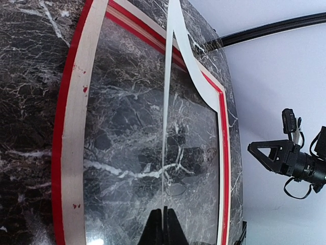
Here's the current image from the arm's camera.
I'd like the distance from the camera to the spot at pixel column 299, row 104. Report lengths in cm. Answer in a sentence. Relative to the camera, the spot at pixel column 299, row 104 sits at a depth of 46.3 centimeters.
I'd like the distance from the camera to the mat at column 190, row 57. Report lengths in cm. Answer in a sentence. Relative to the camera, the mat at column 190, row 57 sits at a depth of 27.0 centimeters.
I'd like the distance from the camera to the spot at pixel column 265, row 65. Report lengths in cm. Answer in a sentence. Relative to the camera, the spot at pixel column 265, row 65 sits at a depth of 54.1 centimeters.
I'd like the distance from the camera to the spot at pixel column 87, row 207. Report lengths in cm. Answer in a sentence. Relative to the camera, the spot at pixel column 87, row 207 sits at a depth of 11.5 centimeters.
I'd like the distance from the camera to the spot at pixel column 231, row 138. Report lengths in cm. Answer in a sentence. Relative to the camera, the spot at pixel column 231, row 138 sits at a depth of 44.3 centimeters.
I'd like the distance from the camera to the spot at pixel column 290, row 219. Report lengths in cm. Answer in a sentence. Relative to the camera, the spot at pixel column 290, row 219 sits at a depth of 45.2 centimeters.
